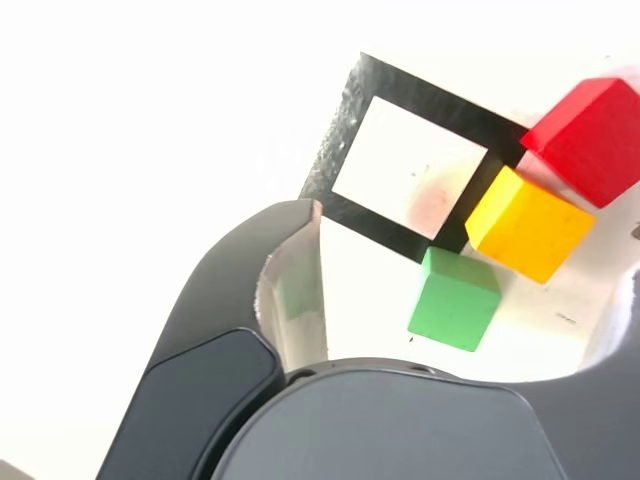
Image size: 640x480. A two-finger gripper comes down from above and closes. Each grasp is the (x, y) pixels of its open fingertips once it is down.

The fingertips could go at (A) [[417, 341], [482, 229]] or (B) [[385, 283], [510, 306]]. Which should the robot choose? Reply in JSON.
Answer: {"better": "B", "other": "blocked"}

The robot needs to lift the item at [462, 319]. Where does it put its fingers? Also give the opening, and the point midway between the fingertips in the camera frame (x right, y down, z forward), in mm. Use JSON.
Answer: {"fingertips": [[397, 250], [498, 327]], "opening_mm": 79, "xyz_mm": [81, 30, 240]}

